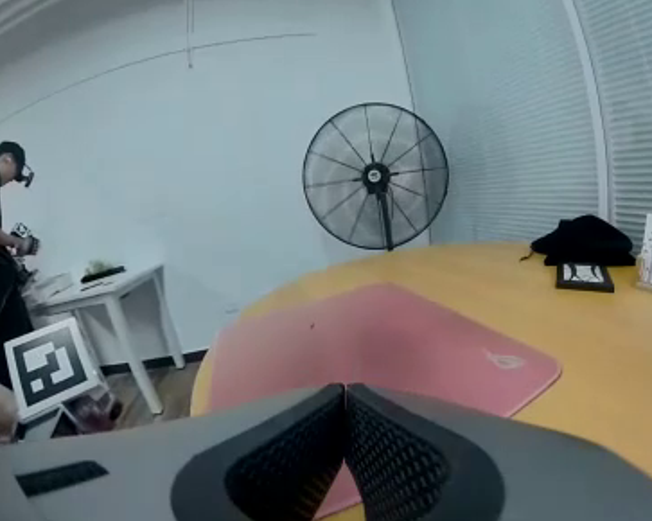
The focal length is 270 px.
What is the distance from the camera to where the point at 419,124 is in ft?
3.954

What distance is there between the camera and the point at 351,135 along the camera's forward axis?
130.1 cm

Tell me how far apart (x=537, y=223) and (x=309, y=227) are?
49.39 inches

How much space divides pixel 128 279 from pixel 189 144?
0.857 meters

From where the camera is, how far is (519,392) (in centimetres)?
22.1

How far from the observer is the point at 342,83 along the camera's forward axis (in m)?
1.562

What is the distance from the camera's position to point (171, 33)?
1.354 metres

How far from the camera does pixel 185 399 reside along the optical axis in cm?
138.7

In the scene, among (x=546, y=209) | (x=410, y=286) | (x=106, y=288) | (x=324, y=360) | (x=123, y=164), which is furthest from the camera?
(x=123, y=164)

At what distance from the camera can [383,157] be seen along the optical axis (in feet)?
4.282

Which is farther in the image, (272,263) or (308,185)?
(272,263)

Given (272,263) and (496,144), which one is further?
(272,263)

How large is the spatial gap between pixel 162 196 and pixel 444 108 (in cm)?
168.6

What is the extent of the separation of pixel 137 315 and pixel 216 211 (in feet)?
2.899

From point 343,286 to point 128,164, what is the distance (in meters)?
1.664

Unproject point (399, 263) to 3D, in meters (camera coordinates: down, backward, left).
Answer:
(0.009, -0.780, -0.216)

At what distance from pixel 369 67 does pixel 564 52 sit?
1.307 m

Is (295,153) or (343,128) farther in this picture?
(295,153)

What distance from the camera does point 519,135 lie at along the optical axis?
79.8 centimetres

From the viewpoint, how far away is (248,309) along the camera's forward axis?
1.999 feet

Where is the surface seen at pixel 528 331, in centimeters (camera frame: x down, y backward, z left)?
(10.3, -31.6, -28.2)

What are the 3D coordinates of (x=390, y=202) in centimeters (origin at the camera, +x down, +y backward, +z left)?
(-30.5, -137.0, -33.5)

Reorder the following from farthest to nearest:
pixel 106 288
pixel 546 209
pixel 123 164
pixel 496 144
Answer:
pixel 123 164, pixel 106 288, pixel 496 144, pixel 546 209
